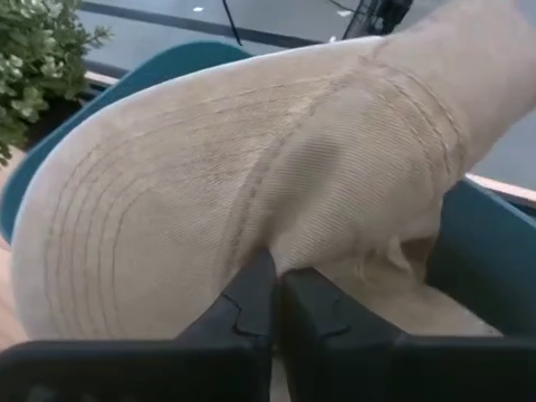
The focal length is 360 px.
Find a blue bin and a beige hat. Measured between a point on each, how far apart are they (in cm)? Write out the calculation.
Blue bin: at (501, 266), depth ≈ 18.5 cm
Beige hat: at (295, 151), depth ≈ 10.1 cm
Offset across the image ≈ 12.9 cm
Depth offset = 18.5 − 10.1 = 8.4 cm
Distance = √(offset across the image² + depth offset²) = √(12.9² + 8.4²) = 15.4 cm
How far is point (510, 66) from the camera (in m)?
0.112
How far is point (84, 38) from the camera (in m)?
0.271
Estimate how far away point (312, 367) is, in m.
0.066
